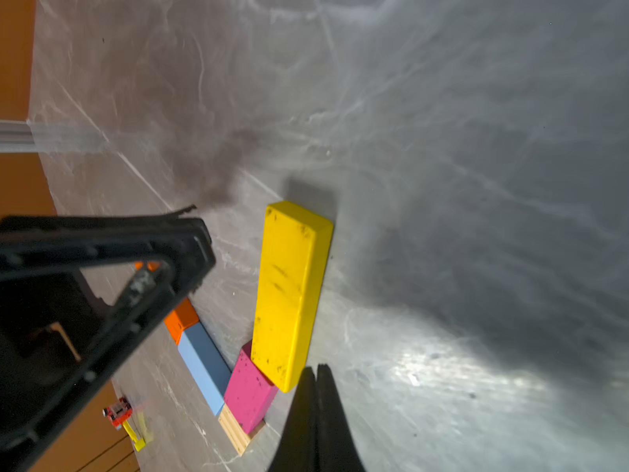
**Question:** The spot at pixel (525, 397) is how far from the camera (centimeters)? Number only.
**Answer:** 8.5

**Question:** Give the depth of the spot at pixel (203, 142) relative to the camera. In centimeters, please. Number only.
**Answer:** 16.5

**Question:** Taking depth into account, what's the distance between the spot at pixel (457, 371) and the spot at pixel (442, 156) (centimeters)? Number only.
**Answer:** 7.2

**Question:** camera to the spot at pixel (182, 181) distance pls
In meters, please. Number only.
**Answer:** 0.192

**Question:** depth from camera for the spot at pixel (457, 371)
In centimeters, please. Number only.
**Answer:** 9.7

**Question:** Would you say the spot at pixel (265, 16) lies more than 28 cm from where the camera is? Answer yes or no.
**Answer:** No

